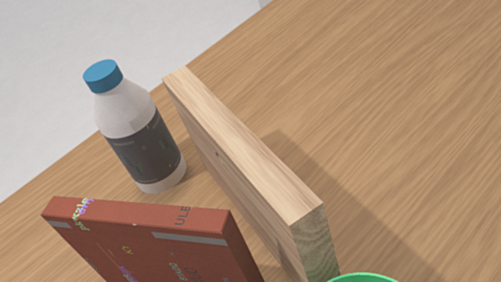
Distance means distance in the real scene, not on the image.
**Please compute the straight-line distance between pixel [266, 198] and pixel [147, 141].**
About 18 cm.

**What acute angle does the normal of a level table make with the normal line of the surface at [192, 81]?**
About 0°.

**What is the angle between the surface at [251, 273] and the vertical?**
About 0°.

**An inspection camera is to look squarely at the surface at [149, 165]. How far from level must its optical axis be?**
About 0°.

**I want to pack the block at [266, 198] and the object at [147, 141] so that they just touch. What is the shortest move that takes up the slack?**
About 2 cm.

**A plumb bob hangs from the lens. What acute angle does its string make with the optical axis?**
About 47°.

